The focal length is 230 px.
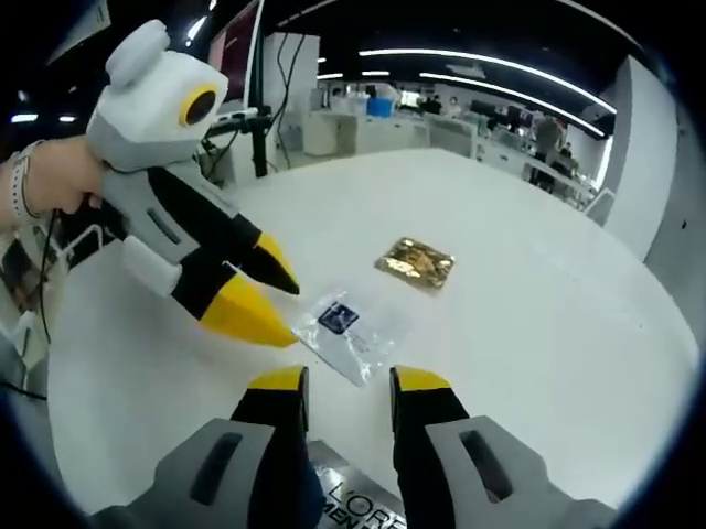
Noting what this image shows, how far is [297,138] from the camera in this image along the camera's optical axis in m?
3.43

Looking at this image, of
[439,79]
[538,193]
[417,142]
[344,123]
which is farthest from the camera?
[439,79]

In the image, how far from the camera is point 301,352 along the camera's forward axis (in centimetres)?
14.1

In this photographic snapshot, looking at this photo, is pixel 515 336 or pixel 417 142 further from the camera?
pixel 417 142

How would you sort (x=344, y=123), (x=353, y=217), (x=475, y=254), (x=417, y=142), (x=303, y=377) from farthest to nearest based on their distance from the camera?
(x=344, y=123) > (x=417, y=142) > (x=353, y=217) > (x=475, y=254) > (x=303, y=377)

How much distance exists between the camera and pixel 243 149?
4.975 ft

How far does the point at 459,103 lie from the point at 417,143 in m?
3.06

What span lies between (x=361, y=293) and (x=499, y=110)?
503.0cm

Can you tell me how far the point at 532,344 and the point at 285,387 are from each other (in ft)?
0.61

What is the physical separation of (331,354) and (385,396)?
4.3cm

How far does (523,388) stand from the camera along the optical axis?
4.47 inches

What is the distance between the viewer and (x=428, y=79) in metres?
3.50

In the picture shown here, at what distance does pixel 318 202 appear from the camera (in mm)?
317

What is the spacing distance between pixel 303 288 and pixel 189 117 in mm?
150

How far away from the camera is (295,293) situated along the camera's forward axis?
0.17m

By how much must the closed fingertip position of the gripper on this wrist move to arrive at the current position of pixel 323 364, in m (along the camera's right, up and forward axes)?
(-0.027, -0.006, 0.008)

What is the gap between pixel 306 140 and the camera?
123.88 inches

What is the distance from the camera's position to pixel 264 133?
47.9 cm

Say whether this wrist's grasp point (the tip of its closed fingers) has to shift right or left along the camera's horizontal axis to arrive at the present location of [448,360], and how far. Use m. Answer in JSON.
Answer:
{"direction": "right", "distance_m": 0.055}

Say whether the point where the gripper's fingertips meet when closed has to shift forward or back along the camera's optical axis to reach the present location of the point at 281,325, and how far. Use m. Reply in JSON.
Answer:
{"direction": "back", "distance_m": 0.018}

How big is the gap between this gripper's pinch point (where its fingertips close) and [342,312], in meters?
0.05

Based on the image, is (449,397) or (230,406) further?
(230,406)

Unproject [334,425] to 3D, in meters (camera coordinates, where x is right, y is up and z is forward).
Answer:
(-0.008, -0.086, 0.105)

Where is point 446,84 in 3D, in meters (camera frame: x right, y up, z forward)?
(1.989, 3.739, 3.436)

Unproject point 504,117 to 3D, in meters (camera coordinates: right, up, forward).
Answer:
(2.945, 2.821, 3.044)

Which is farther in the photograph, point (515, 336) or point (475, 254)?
point (475, 254)

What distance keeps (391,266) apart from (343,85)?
511.2 cm
